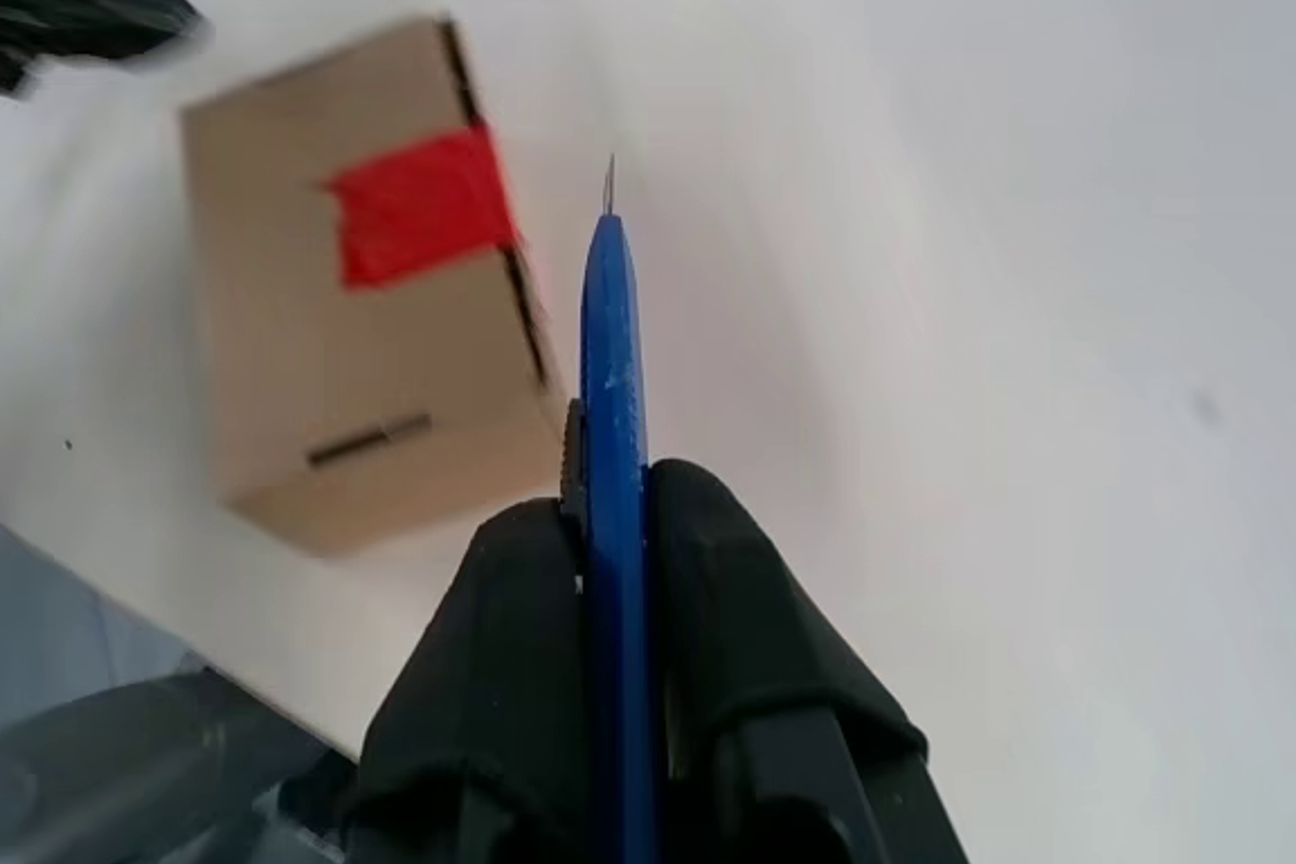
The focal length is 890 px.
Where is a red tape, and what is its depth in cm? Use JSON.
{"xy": [424, 203], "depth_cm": 25.3}
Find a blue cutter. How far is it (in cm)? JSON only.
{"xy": [604, 484], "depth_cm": 8.2}
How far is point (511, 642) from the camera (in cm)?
6.5
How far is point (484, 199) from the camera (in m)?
0.250
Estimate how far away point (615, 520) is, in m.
0.079
